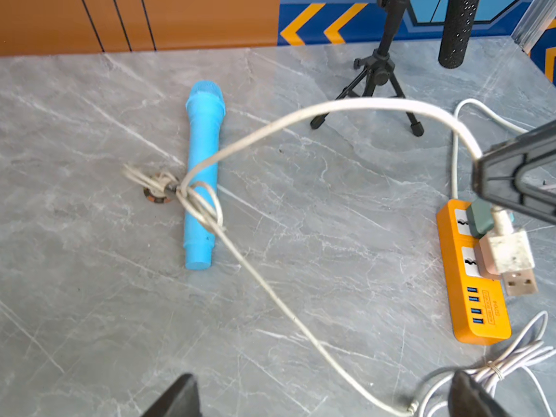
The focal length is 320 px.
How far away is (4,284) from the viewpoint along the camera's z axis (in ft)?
1.143

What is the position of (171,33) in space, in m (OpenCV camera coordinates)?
(-0.163, -0.258, 0.541)

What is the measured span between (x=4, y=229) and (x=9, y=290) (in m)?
0.066

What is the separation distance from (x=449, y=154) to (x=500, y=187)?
0.405 meters

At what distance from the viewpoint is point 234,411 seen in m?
0.300

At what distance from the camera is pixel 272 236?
1.264 feet

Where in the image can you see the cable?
(374, 101)

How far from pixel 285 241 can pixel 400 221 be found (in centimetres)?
15.3

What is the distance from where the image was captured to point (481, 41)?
63.1 cm

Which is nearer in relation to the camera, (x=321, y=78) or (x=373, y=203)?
(x=373, y=203)

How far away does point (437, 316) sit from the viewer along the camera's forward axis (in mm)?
346

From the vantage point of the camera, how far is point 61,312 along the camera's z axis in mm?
337

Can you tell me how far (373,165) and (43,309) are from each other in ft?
1.298

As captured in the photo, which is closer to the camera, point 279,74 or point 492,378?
point 492,378

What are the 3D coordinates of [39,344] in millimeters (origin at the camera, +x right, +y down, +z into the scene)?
(-206, 113, 323)

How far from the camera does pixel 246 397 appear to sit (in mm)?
305

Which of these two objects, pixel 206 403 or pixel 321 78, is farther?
pixel 321 78

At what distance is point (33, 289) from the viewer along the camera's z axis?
0.347 meters
